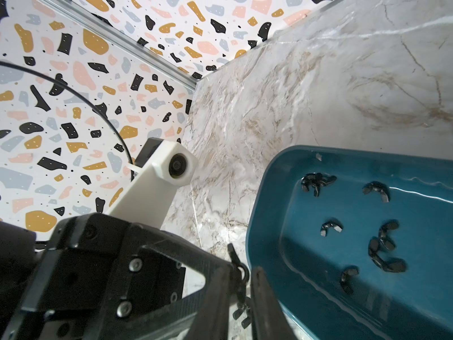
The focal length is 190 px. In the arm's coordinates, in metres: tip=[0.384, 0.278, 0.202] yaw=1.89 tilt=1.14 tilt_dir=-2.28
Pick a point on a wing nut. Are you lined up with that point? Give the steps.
Wing nut: pixel (241, 294)
Spot straight below the gripper: (366, 270)
Offset right in the picture ~ -0.003 m
Offset up in the picture ~ -0.008 m
Picture right, in the arm's axes = (cos(yaw), sin(yaw)) = (cos(1.89), sin(1.89)) = (-0.314, 0.949)
Picture up, in the arm's axes = (-sin(yaw), cos(yaw)) = (-0.949, -0.314)
Move = offset right * picture right + offset up * picture up = -0.003 * (-0.314, 0.949) + (-0.008) * (-0.949, -0.314) = (0.009, 0.000) m
Target = tip + move = (0.384, 0.278) + (0.009, 0.000) = (0.393, 0.278) m
Distance to move = sqrt(0.009**2 + 0.000**2) = 0.009 m
Lined up (within 0.02 m)? 0.009 < 0.02, so yes
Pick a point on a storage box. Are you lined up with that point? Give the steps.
Storage box: pixel (255, 224)
Spot straight below the gripper: (366, 270)
Offset right in the picture ~ -0.104 m
Offset up in the picture ~ 0.050 m
Picture right, in the arm's axes = (cos(yaw), sin(yaw)) = (cos(1.89), sin(1.89)) = (-0.314, 0.949)
Picture up, in the arm's axes = (-sin(yaw), cos(yaw)) = (-0.949, -0.314)
Move = offset right * picture right + offset up * picture up = -0.104 * (-0.314, 0.949) + 0.050 * (-0.949, -0.314) = (-0.015, -0.114) m
Target = tip + move = (0.384, 0.278) + (-0.015, -0.114) = (0.369, 0.164) m
Distance to move = sqrt((-0.015)**2 + (-0.114)**2) = 0.115 m
Lined up (within 0.02 m)? 0.115 >= 0.02, so no
